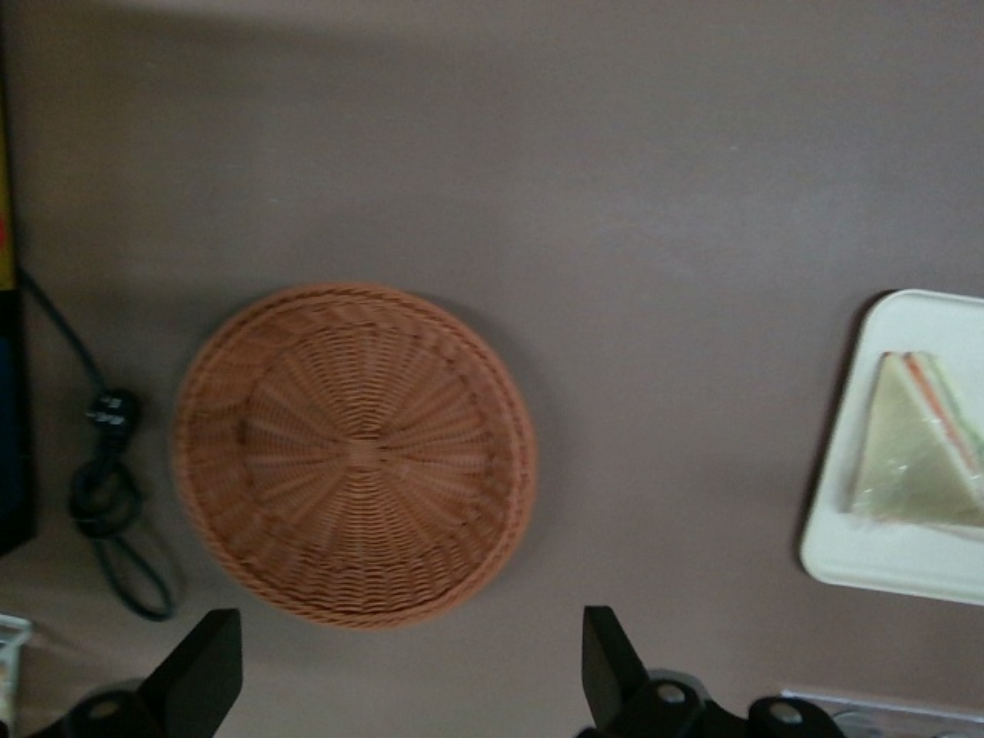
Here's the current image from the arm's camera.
**Give your best guess for how wide the basket is. Report lengths in metres.**
About 0.290 meters.

